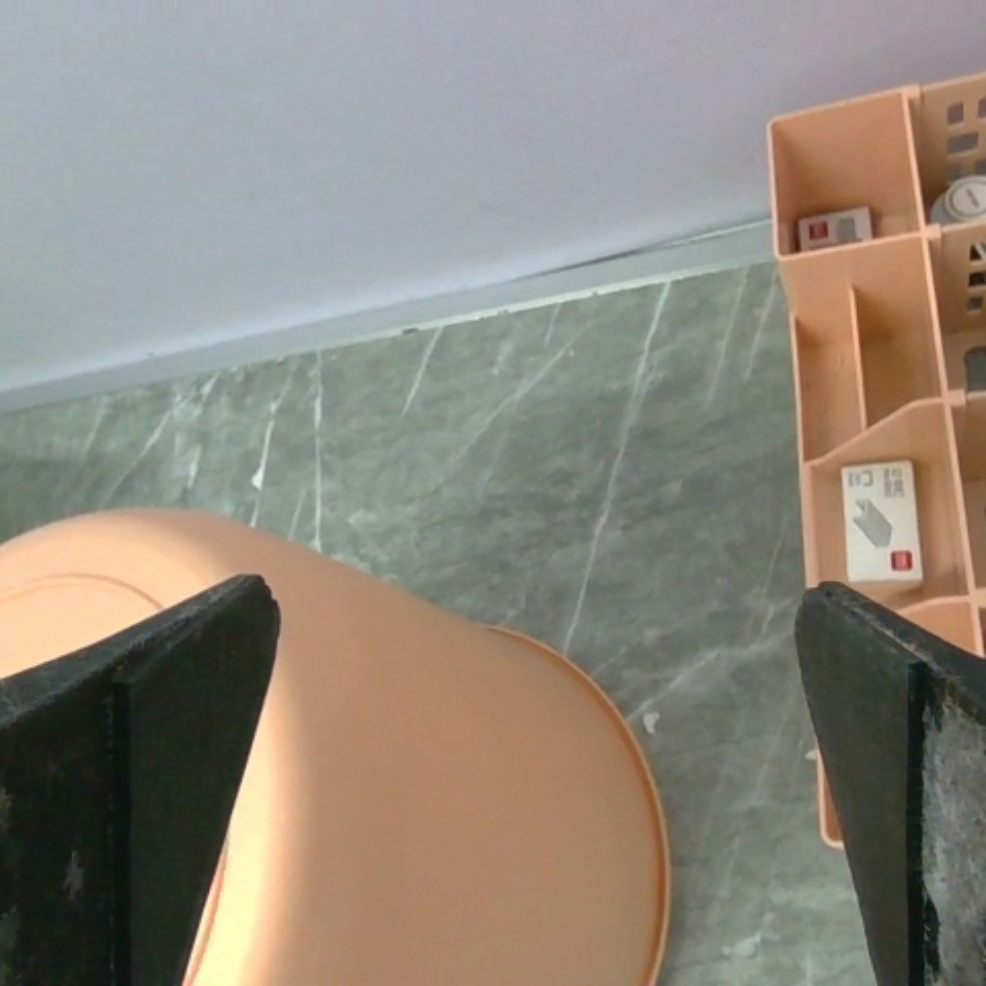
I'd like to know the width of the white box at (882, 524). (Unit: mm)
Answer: 29
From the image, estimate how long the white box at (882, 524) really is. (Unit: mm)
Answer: 55
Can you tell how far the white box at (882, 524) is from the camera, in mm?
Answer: 382
